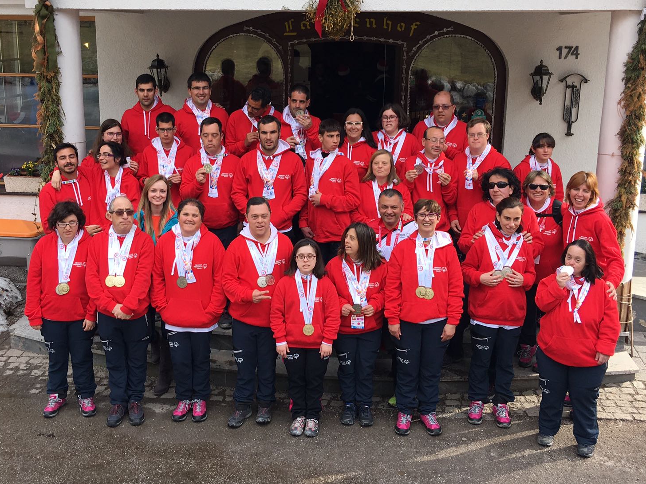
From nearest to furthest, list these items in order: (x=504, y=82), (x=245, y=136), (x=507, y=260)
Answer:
(x=507, y=260), (x=245, y=136), (x=504, y=82)

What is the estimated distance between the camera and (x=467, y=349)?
611 cm

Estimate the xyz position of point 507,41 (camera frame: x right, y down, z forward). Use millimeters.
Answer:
(2340, -2549, 8030)

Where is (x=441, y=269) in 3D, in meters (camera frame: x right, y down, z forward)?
(0.90, 0.21, 4.85)

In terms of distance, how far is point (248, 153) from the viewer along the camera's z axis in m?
5.82

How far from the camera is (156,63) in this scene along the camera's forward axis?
26.5ft

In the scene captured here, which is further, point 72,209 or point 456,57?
point 456,57

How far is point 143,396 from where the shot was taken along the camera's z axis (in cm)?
535

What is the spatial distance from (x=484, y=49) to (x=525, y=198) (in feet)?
11.2

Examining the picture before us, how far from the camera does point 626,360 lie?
5974mm

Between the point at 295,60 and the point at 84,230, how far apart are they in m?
4.26

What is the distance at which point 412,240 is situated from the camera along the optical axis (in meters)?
4.91

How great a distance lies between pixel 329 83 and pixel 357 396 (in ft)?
17.5

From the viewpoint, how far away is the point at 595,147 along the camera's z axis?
8.17m

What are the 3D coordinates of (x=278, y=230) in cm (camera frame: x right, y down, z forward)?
(-40, -10, 569)

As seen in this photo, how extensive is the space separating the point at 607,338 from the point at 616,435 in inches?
38.8

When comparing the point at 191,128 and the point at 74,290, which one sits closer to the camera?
the point at 74,290

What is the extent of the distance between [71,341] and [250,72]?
4.61 metres

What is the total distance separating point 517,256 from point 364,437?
1844 millimetres

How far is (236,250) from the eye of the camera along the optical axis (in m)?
4.90

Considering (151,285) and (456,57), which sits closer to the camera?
(151,285)

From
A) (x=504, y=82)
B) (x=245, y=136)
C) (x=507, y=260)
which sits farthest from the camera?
(x=504, y=82)

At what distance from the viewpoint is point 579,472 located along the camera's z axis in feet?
14.6
